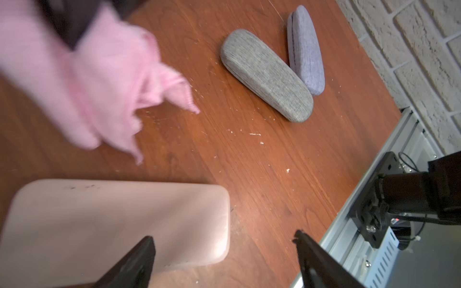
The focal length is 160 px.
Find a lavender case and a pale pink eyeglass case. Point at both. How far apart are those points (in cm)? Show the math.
Lavender case: at (306, 47), depth ≈ 26.6 cm
Pale pink eyeglass case: at (112, 219), depth ≈ 13.3 cm
Gap across the image ≈ 30.7 cm
Depth gap = 26.6 - 13.3 = 13.3 cm
Straight-line distance = √(gap across the image² + depth gap²) = √(30.7² + 13.3²) = 33.5 cm
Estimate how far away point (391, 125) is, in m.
0.39
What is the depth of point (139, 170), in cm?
16.6
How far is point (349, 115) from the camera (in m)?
0.33
